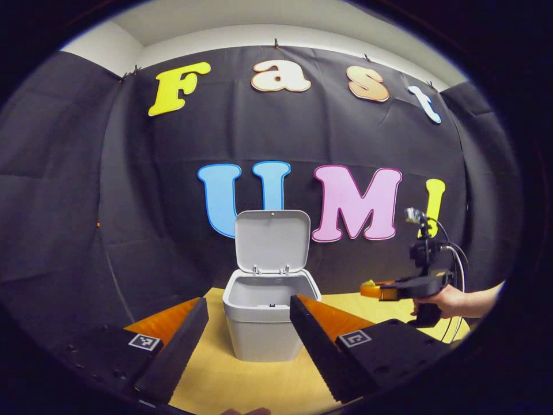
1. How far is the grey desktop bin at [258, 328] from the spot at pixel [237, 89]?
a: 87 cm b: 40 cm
a: 87 cm
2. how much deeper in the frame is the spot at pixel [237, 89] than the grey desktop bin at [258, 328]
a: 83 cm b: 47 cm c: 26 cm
c: 26 cm
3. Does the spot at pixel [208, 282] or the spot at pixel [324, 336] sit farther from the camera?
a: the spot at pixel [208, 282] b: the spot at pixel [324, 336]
a: the spot at pixel [208, 282]
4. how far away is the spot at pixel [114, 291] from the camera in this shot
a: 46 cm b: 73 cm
a: 46 cm
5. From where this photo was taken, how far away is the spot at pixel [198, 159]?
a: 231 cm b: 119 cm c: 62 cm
c: 62 cm
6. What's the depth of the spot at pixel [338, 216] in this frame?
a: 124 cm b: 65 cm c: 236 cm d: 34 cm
b: 65 cm
